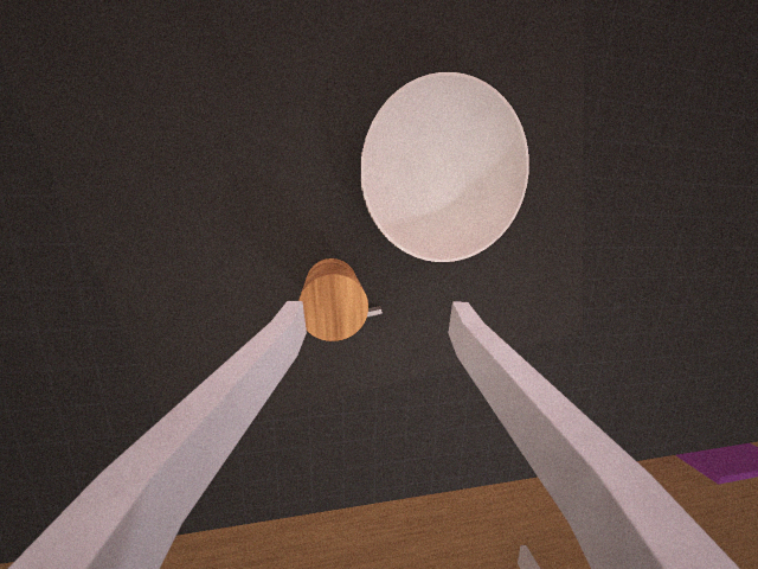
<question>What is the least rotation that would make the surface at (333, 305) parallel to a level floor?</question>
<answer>0°</answer>
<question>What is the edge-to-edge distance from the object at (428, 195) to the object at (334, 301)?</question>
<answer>44mm</answer>
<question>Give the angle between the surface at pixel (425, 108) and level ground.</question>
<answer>40°</answer>
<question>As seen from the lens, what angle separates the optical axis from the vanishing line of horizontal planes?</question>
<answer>73°</answer>
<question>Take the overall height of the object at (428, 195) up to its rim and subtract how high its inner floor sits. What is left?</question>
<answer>44mm</answer>
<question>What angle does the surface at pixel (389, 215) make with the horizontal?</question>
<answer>35°</answer>
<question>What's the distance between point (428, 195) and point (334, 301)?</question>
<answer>155mm</answer>
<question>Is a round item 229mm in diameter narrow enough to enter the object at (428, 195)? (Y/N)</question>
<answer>N</answer>
